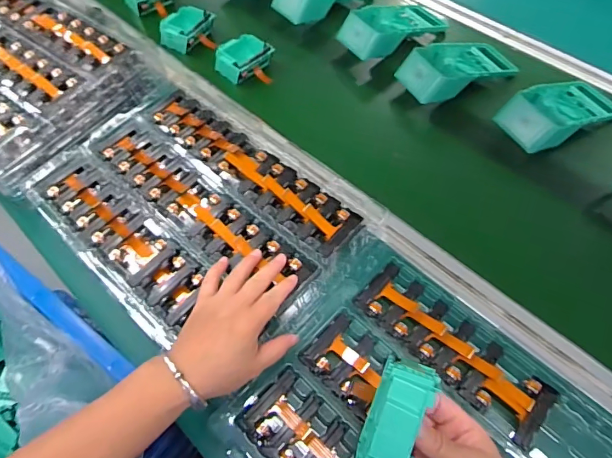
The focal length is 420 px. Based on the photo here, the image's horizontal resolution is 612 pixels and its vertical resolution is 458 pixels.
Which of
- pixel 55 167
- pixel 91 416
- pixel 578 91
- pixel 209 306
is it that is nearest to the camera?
pixel 91 416

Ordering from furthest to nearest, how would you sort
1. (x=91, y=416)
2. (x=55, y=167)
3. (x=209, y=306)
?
1. (x=55, y=167)
2. (x=209, y=306)
3. (x=91, y=416)

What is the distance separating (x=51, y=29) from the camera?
0.634 meters

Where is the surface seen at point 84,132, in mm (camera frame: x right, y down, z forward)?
(-303, -132, 580)

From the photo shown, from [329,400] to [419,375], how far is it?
14.7cm

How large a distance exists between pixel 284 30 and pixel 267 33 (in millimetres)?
30

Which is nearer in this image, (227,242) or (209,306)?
(209,306)

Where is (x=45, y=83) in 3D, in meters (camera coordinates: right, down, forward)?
(-0.350, -0.196, 0.571)

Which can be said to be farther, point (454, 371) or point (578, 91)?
point (578, 91)

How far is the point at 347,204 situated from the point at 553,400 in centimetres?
29.0

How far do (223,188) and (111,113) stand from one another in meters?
0.218

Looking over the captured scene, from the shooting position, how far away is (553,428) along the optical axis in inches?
16.20

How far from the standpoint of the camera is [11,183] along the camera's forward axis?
0.539 metres

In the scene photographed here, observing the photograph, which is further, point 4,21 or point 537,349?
point 4,21

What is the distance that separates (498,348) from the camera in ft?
1.431

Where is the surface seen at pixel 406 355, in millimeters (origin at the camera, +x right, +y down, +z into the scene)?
(102, 129, 433)

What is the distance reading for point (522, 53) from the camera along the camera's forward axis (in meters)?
0.732

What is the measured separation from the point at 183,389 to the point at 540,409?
33.6 cm

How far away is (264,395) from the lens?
1.376ft

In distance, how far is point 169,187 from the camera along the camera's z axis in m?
0.530

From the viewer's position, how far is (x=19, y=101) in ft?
1.826

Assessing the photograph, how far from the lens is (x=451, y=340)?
438 millimetres

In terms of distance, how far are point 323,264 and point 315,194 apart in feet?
0.292
